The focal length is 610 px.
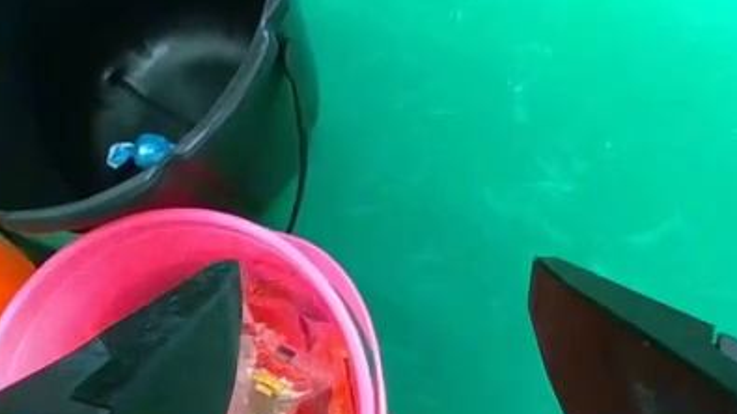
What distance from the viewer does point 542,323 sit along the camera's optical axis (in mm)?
105

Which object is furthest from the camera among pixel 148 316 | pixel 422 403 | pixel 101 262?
pixel 422 403

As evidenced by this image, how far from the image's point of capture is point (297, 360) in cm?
23.2

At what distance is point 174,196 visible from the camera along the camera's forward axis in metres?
0.217

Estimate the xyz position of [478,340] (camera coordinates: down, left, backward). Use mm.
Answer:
(66, -54, -308)

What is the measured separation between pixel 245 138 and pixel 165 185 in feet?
0.116

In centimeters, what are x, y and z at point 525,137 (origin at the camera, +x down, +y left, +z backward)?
(-3.8, -8.4, -33.0)

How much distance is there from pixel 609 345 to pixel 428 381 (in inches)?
9.15

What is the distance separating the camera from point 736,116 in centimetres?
31.7

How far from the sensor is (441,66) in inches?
13.66

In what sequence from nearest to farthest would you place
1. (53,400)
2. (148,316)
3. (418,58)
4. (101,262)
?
(53,400), (148,316), (101,262), (418,58)

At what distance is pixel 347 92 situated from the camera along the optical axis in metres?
0.351

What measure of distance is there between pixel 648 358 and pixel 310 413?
0.174 m

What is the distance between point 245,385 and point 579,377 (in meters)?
0.165

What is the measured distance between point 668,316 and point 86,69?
13.30 inches

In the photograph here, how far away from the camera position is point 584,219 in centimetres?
31.5

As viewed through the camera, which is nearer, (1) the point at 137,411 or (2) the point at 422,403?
(1) the point at 137,411

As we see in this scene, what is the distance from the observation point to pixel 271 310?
0.242 meters

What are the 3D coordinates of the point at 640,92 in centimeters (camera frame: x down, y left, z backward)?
(-6.1, -14.5, -32.7)

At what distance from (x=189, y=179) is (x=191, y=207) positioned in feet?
0.074

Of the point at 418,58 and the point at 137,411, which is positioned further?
the point at 418,58

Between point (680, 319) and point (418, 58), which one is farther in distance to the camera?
point (418, 58)

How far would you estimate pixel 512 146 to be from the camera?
33.0 cm
